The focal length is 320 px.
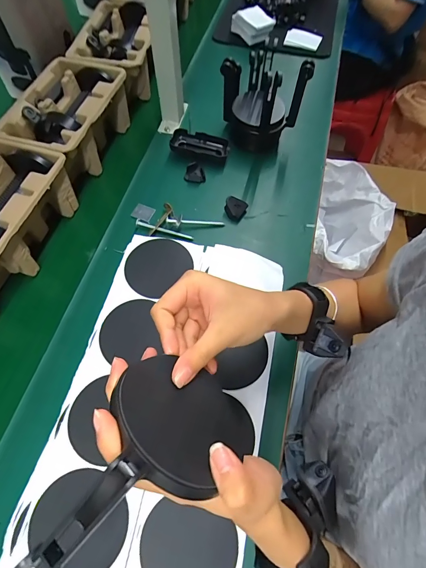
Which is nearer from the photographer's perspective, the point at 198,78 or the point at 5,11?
the point at 5,11

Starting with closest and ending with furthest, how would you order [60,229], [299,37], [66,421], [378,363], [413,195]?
[378,363]
[66,421]
[60,229]
[299,37]
[413,195]

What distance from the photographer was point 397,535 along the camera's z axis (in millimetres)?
231

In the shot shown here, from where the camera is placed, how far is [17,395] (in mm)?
512

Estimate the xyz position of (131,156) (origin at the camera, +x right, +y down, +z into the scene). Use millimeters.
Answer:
(-174, -273, 690)

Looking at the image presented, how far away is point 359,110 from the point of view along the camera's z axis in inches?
43.65

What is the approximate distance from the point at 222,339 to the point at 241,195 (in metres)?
0.388

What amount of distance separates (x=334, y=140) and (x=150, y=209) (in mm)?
1039

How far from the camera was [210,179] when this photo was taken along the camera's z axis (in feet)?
1.966

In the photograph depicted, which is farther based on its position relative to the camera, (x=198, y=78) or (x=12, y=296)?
(x=198, y=78)

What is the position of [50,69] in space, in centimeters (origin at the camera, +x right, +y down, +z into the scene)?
(-29.9, -39.6, 59.4)

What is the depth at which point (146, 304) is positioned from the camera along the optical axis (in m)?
0.432

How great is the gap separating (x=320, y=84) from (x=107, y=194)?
1.550ft

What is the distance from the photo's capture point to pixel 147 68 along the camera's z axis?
0.661 m

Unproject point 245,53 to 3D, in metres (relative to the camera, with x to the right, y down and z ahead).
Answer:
(0.080, -0.574, 0.802)

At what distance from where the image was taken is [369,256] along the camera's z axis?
31.74 inches

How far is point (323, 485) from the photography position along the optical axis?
28.9 centimetres

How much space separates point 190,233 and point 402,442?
0.404 metres

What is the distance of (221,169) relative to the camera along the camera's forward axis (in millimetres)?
607

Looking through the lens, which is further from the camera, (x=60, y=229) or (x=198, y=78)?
(x=198, y=78)

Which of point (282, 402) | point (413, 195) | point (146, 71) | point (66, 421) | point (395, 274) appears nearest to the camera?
point (395, 274)

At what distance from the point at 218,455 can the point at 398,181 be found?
1176 millimetres

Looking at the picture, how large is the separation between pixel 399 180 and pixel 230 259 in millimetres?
915
